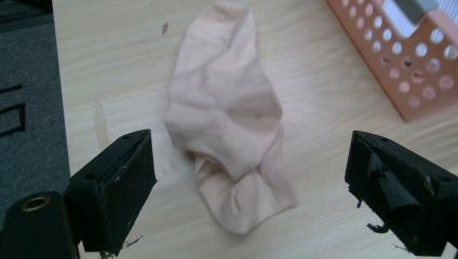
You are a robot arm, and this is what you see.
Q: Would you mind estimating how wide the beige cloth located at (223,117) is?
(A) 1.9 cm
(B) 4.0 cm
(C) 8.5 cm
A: C
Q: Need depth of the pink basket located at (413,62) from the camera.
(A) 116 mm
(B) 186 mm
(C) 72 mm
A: B
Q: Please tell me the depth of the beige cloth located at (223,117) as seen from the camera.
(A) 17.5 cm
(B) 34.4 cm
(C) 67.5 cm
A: A
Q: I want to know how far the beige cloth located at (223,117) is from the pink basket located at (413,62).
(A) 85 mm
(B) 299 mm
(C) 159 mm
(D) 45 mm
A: C
